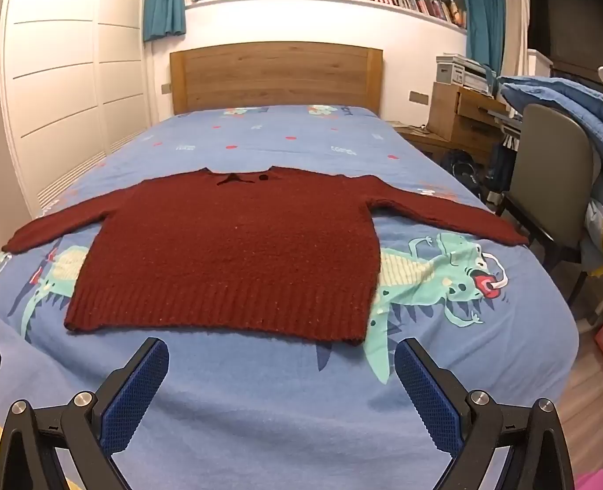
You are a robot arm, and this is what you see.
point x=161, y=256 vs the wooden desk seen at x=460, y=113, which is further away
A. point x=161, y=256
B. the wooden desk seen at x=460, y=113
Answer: B. the wooden desk seen at x=460, y=113
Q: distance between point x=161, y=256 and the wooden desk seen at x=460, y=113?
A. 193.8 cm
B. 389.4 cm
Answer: A. 193.8 cm
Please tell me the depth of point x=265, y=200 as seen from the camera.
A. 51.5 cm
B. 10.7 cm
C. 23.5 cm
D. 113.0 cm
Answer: A. 51.5 cm
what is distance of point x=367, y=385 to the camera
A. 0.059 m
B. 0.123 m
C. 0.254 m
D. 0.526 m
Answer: C. 0.254 m
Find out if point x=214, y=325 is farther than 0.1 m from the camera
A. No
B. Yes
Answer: B. Yes
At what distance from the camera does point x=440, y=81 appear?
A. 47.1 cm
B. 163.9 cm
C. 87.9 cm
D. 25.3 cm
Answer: B. 163.9 cm
